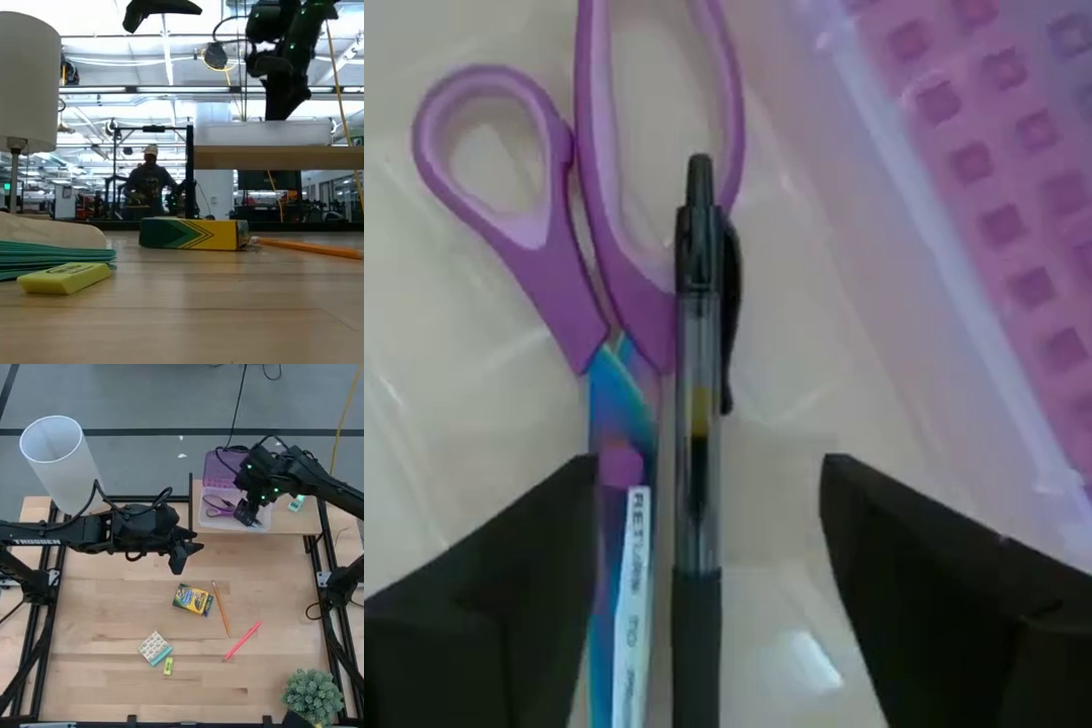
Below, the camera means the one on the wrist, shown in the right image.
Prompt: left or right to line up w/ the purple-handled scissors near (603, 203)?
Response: It's left for the purple-handled scissors near (603, 203).

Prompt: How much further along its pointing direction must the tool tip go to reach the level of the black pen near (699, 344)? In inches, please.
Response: Approximately 1.3in.

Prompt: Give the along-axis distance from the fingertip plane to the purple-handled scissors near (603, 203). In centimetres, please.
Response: Looks like 4.9cm.

